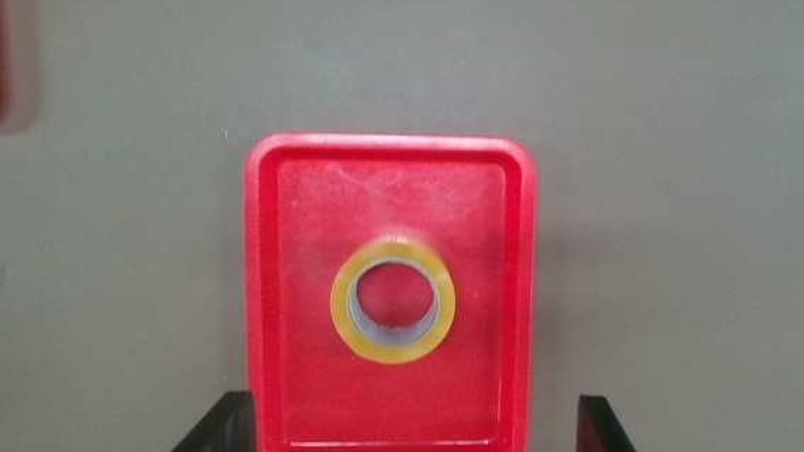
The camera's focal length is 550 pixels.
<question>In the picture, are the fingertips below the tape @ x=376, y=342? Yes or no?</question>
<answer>Yes.</answer>
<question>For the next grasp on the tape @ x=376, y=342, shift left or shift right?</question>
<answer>Hmm, left.</answer>
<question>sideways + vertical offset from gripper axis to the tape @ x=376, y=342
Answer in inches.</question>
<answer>Move 2.3in to the left and 3.9in down.</answer>
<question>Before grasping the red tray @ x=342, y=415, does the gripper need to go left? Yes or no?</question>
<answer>Yes</answer>
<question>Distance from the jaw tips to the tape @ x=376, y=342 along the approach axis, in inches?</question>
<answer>Estimated 12.7in.</answer>
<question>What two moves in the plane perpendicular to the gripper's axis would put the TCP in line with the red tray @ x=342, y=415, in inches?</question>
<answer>Go 4.0in to the left and 7.6in down.</answer>
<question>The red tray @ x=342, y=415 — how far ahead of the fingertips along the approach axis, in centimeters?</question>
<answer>Estimated 36.7cm.</answer>
